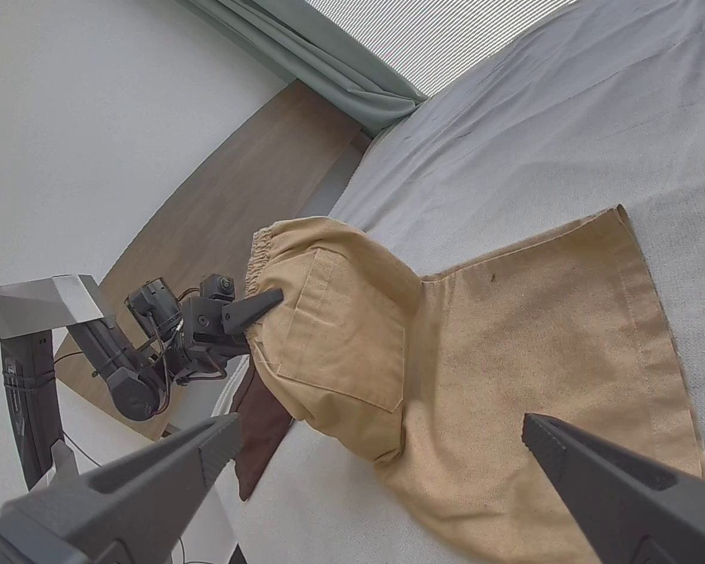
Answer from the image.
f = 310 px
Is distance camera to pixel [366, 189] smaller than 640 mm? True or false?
false
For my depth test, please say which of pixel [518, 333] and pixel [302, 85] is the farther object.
pixel [302, 85]
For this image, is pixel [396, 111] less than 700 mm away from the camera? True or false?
false
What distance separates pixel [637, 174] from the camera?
~205 mm
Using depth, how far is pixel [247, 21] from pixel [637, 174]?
~1480 mm
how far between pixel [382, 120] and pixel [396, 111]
~78 mm
